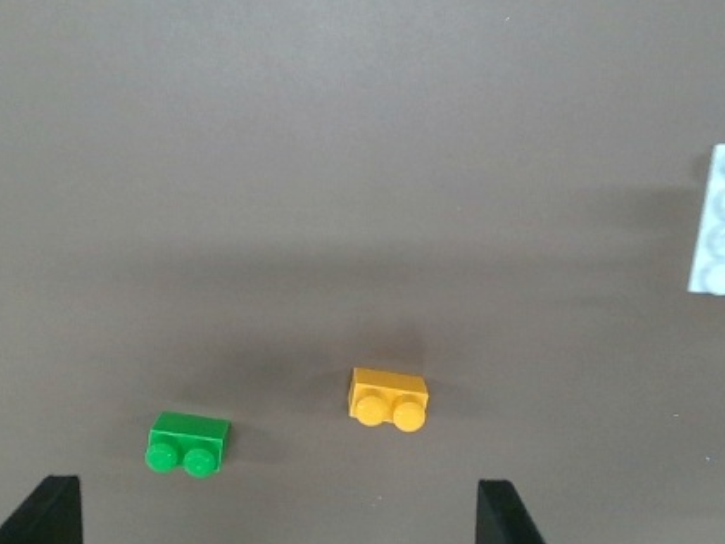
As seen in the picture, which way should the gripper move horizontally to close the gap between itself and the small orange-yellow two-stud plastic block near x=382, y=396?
right
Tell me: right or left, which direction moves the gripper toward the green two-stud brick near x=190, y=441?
left
